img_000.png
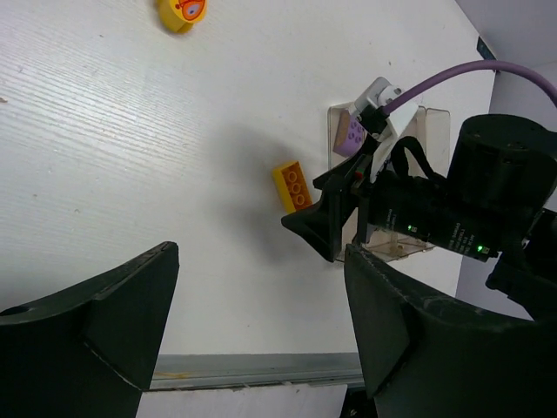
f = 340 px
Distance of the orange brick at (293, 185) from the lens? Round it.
17 inches.
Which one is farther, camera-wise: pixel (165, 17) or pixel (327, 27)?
Pixel (327, 27).
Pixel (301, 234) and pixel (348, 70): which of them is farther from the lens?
Pixel (348, 70).
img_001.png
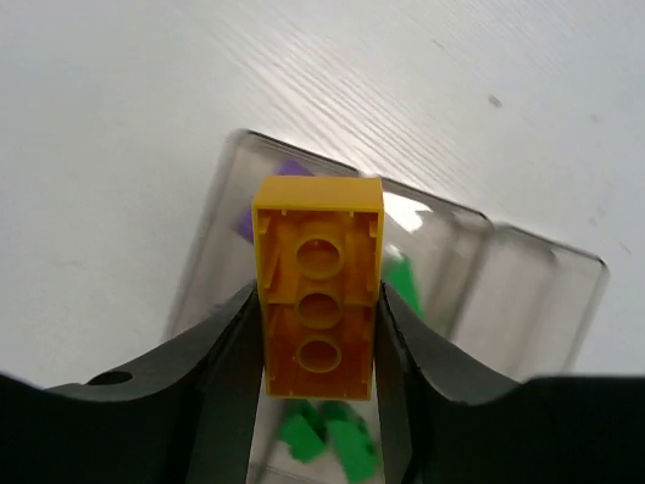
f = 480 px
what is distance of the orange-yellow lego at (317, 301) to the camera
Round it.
5 inches.
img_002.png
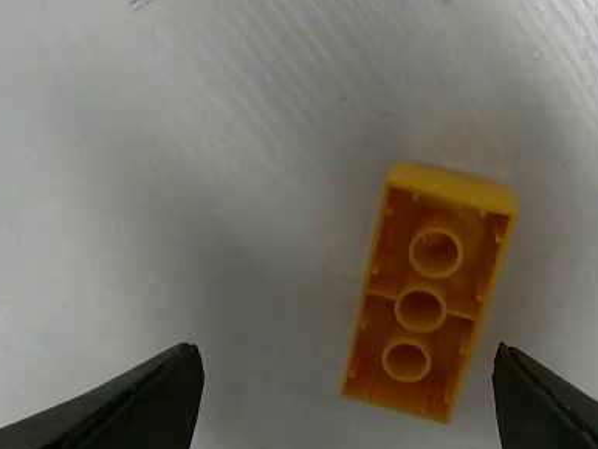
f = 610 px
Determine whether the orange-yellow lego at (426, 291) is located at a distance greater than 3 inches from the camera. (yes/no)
Yes.
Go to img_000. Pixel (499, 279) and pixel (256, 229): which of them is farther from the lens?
Pixel (256, 229).
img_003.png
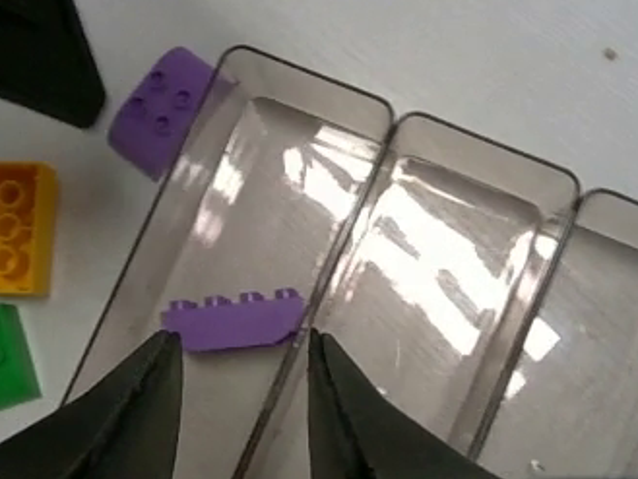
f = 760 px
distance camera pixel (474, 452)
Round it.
13 inches.
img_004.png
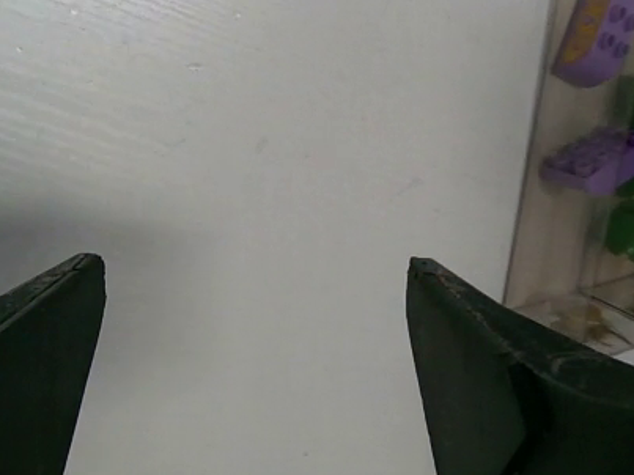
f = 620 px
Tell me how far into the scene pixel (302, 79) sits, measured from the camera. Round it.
11 inches.
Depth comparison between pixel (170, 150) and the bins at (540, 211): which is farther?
The bins at (540, 211).
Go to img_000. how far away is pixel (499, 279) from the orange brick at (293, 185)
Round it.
10 inches.
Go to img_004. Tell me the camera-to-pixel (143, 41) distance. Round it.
9 inches.
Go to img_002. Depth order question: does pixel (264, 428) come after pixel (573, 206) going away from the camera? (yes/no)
Yes.
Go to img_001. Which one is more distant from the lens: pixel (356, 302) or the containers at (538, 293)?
The containers at (538, 293).
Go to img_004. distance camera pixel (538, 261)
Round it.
17 inches.
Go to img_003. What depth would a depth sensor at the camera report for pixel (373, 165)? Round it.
14 inches.
